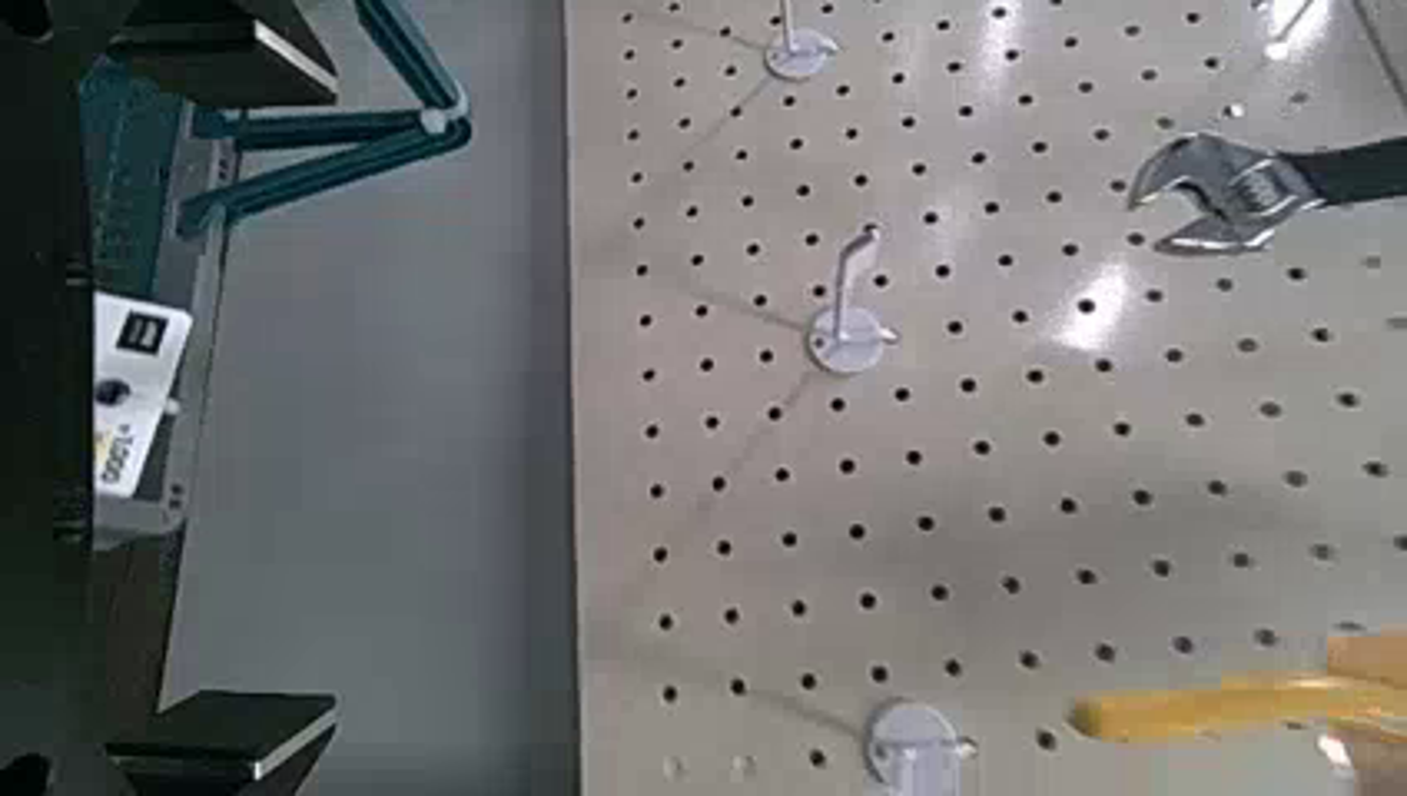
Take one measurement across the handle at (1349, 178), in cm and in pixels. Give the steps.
Real size ≈ 1.7 cm
Endpoints: (1346, 152), (1353, 205)
Apparent size = √((1353 - 1346)² + (205 - 152)²) = 53 px
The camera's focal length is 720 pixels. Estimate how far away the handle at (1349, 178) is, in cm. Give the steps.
Depth = focal length × real size / apparent size = 720 × 1.7 / 53 = 23.1 cm
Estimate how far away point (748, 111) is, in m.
0.388
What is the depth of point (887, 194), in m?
0.356
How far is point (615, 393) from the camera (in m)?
0.350
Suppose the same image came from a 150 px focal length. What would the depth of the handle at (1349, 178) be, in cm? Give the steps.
Depth = focal length × real size / apparent size = 150 × 1.7 / 53 = 4.8 cm
